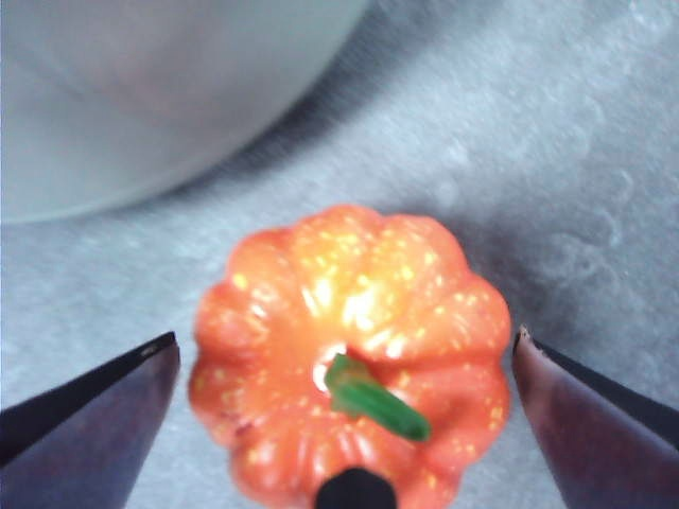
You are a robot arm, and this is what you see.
(1) What's the straight-line gap from fingertip to the pumpkin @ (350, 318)?
Solution: 3.1 cm
